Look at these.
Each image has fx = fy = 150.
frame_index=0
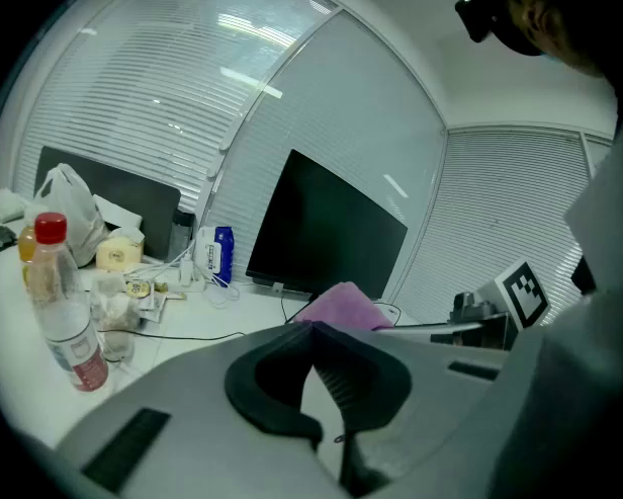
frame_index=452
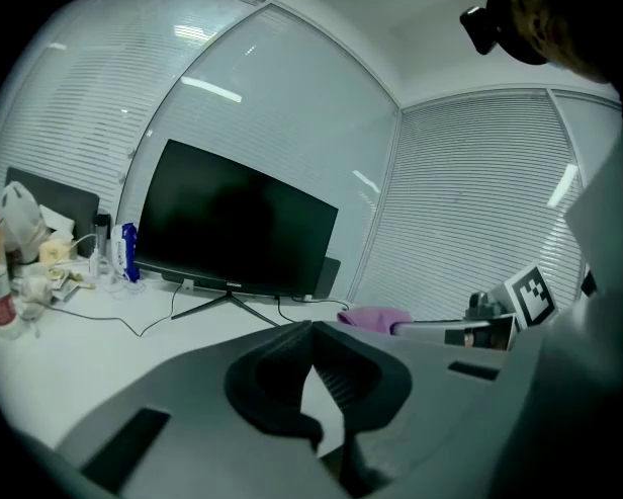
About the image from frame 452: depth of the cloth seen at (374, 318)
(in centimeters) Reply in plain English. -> I'd say 16.1cm.
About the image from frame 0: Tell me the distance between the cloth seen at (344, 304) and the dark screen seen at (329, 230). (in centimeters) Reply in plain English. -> About 33.7cm apart.
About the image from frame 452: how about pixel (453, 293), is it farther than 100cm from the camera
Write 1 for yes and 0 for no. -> 0
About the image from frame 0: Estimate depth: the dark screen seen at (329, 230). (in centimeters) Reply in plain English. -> About 46.9cm from the camera.
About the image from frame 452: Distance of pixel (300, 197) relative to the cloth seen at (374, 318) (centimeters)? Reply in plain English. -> 45.0cm or so.
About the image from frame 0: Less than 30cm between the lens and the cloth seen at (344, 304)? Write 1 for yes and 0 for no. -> 1
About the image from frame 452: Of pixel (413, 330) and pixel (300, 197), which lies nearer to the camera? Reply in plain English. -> Pixel (413, 330) is the nearer one.
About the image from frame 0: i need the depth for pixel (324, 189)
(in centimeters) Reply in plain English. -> It's about 42.9cm away.
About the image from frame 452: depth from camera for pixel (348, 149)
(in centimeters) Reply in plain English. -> Approximately 76.9cm.
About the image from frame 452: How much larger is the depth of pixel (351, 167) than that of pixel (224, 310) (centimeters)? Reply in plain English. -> Approximately 34.8cm.
